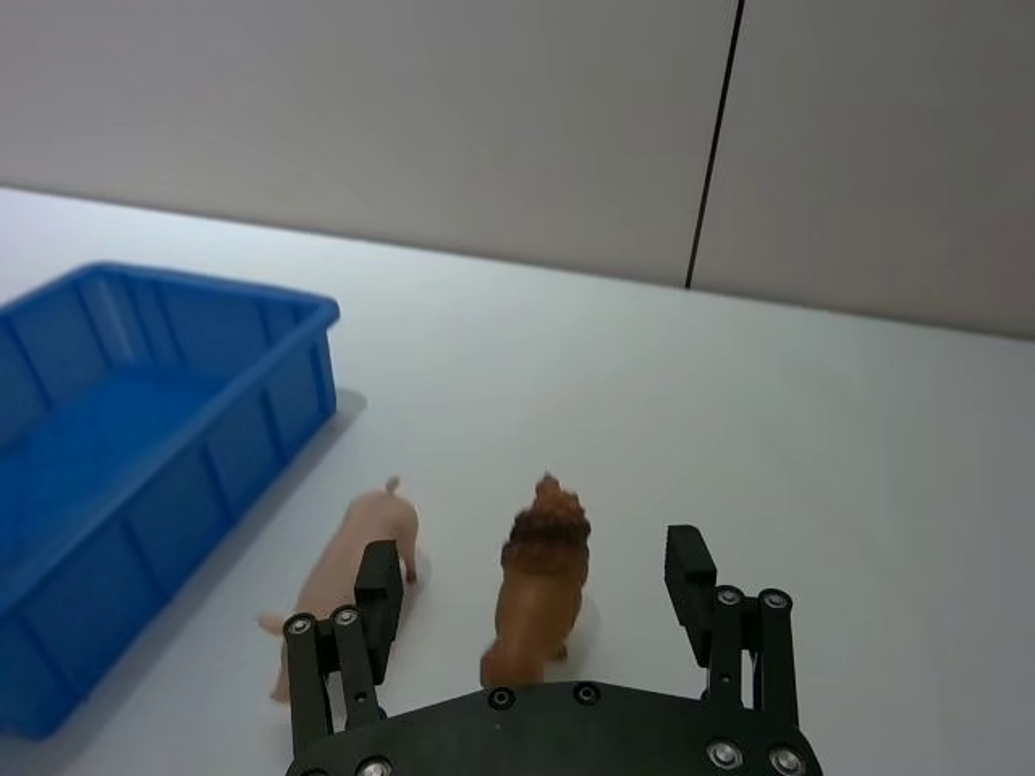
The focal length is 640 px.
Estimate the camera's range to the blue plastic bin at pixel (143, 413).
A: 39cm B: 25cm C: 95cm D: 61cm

A: 39cm

